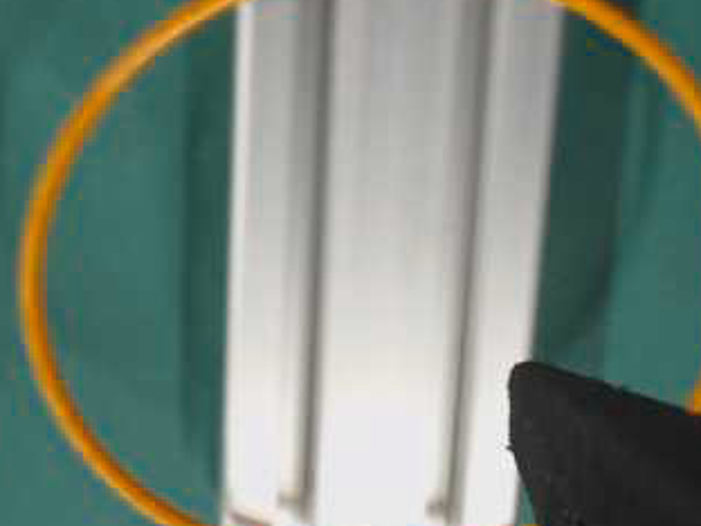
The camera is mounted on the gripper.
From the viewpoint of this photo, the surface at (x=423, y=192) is 28 cm away.
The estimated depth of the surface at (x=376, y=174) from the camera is 28 cm.
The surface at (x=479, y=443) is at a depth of 30 cm.
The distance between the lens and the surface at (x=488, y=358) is 30 cm.
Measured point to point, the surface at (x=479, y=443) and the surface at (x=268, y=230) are 6 cm apart.
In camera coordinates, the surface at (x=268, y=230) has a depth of 28 cm.
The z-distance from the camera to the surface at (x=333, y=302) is 29 cm.
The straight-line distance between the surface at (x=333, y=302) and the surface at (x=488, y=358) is 3 cm.
